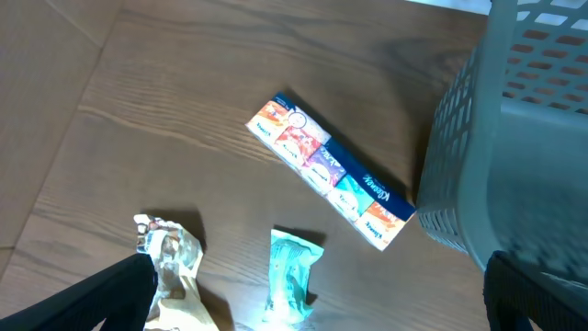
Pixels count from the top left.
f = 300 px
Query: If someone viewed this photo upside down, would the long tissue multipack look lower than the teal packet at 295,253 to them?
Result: yes
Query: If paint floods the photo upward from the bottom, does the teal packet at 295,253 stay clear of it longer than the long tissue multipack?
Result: no
